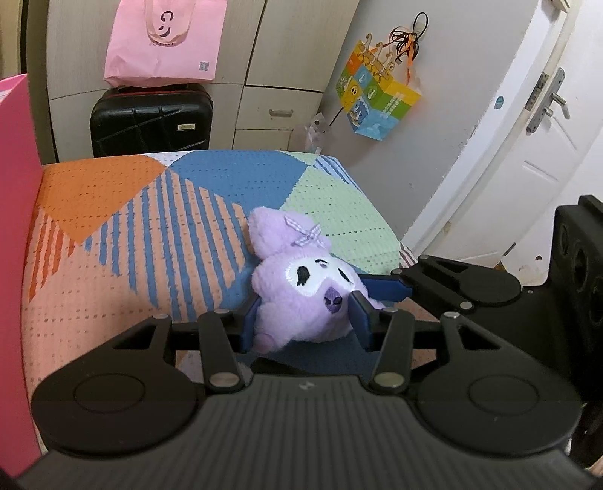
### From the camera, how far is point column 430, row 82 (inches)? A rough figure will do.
It's roughly 24 inches from the lens.

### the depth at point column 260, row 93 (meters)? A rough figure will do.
0.93 meters.

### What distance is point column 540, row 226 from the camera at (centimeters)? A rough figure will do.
Approximately 109 centimeters.

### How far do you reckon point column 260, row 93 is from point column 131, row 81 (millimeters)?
491 millimeters or so.

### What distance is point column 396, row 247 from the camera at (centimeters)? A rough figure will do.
It's 28 centimeters away.

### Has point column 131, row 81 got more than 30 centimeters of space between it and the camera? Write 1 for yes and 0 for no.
1

